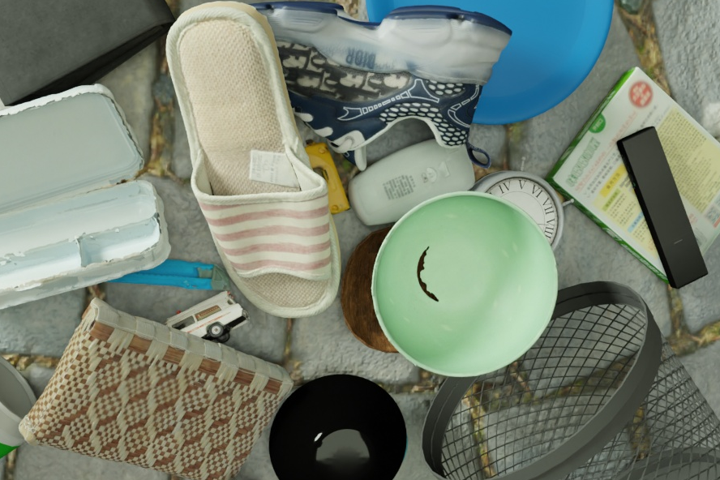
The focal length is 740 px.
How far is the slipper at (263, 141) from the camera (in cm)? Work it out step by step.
Edge pixels: (195, 5), (305, 316)
True span across the line of sight ≈ 25.7 cm
Apparent span = √((305 - 195)² + (316 - 5)²) = 330 px
Depth = focal length × true span / apparent span = 740 × 25.7 / 330 = 57.6 cm
